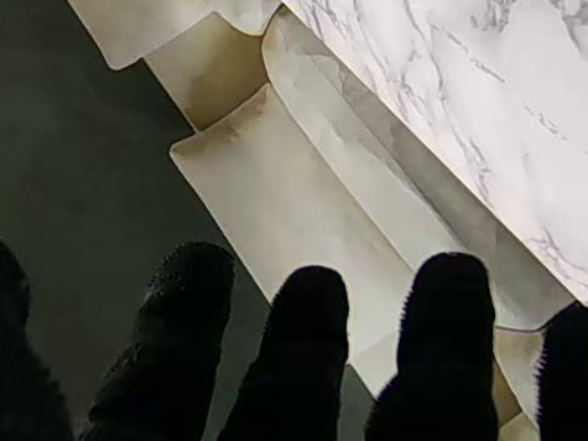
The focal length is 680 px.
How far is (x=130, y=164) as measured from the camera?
2.482 feet

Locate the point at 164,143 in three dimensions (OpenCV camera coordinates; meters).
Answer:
(-0.152, -0.090, 0.770)

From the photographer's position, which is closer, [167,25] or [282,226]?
[282,226]

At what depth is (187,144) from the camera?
77.0 cm

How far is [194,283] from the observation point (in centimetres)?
14.3

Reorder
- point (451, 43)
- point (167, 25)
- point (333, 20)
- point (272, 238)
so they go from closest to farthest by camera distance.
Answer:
point (451, 43) → point (333, 20) → point (272, 238) → point (167, 25)

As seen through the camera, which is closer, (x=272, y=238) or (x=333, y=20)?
(x=333, y=20)

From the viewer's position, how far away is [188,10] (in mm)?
819

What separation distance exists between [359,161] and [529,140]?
390 millimetres

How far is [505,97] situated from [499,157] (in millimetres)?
61

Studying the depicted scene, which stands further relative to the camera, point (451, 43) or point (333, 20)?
point (333, 20)

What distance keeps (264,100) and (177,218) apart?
17.5 cm

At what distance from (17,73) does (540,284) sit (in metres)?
0.621

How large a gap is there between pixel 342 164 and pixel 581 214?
405mm

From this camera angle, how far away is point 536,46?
11.81 inches

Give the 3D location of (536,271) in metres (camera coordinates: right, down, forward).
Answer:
(0.235, 0.048, 0.695)

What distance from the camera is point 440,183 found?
2.330 ft

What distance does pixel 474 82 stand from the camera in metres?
0.370

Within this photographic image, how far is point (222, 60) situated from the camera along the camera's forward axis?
81.1cm

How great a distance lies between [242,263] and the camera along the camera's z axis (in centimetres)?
73.9

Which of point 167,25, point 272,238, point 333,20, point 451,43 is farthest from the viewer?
point 167,25

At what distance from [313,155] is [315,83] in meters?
0.081

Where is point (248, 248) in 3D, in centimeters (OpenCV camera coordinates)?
(-5.2, 2.9, 73.8)
